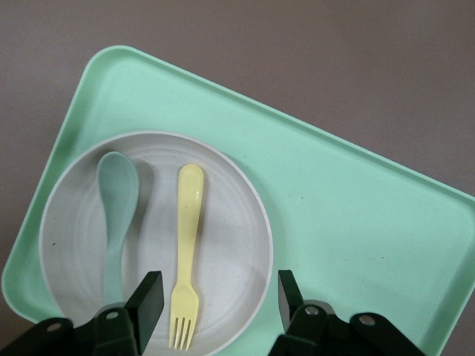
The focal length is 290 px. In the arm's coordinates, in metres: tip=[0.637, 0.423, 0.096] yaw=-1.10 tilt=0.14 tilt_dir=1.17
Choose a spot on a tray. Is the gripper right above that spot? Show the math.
Tray: at (373, 236)
Going straight down, the gripper lands at: (235, 246)
Offset right in the image ≈ 0.120 m
Offset up in the image ≈ 0.007 m
Image right, in the arm's axes = (cos(yaw), sin(yaw)) = (cos(-1.10), sin(-1.10)) = (0.454, -0.891)
Image up, in the arm's axes = (-sin(yaw), cos(yaw)) = (0.891, 0.454)
Move = offset right × image right + offset up × image up = 0.120 × (0.454, -0.891) + 0.007 × (0.891, 0.454) = (0.061, -0.104) m
New position = tip + move = (0.637, 0.423) + (0.061, -0.104) = (0.698, 0.319) m
Length of the move = √(0.061² + (-0.104)²) = 0.121 m
Lined up (within 0.02 m)? 0.121 ≥ 0.02, so no
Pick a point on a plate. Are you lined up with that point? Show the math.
Plate: at (233, 251)
Going straight down, the gripper lands at: (235, 246)
Offset right in the image ≈ -0.001 m
Offset up in the image ≈ -0.005 m
Image right, in the arm's axes = (cos(yaw), sin(yaw)) = (cos(-1.10), sin(-1.10)) = (0.454, -0.891)
Image up, in the arm's axes = (-sin(yaw), cos(yaw)) = (0.891, 0.454)
Move = offset right × image right + offset up × image up = -0.001 × (0.454, -0.891) + (-0.005) × (0.891, 0.454) = (-0.005, -0.001) m
New position = tip + move = (0.637, 0.423) + (-0.005, -0.001) = (0.632, 0.422) m
Length of the move = √((-0.005)² + (-0.001)²) = 0.005 m
Lined up (within 0.02 m)? 0.005 < 0.02, so yes
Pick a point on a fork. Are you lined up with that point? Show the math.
Fork: at (185, 300)
Going straight down, the gripper lands at: (235, 246)
Offset right in the image ≈ -0.043 m
Offset up in the image ≈ -0.048 m
Image right, in the arm's axes = (cos(yaw), sin(yaw)) = (cos(-1.10), sin(-1.10)) = (0.454, -0.891)
Image up, in the arm's axes = (-sin(yaw), cos(yaw)) = (0.891, 0.454)
Move = offset right × image right + offset up × image up = -0.043 × (0.454, -0.891) + (-0.048) × (0.891, 0.454) = (-0.062, 0.017) m
New position = tip + move = (0.637, 0.423) + (-0.062, 0.017) = (0.575, 0.440) m
Length of the move = √((-0.062)² + 0.017²) = 0.064 m
Lined up (within 0.02 m)? 0.064 ≥ 0.02, so no
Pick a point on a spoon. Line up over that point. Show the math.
Spoon: at (117, 176)
Going straight down, the gripper lands at: (235, 246)
Offset right in the image ≈ -0.096 m
Offset up in the image ≈ 0.063 m
Image right, in the arm's axes = (cos(yaw), sin(yaw)) = (cos(-1.10), sin(-1.10)) = (0.454, -0.891)
Image up, in the arm's axes = (-sin(yaw), cos(yaw)) = (0.891, 0.454)
Move = offset right × image right + offset up × image up = -0.096 × (0.454, -0.891) + 0.063 × (0.891, 0.454) = (0.013, 0.114) m
New position = tip + move = (0.637, 0.423) + (0.013, 0.114) = (0.650, 0.537) m
Length of the move = √(0.013² + 0.114²) = 0.115 m
Lined up already (within 0.02 m)? 0.115 ≥ 0.02, so no
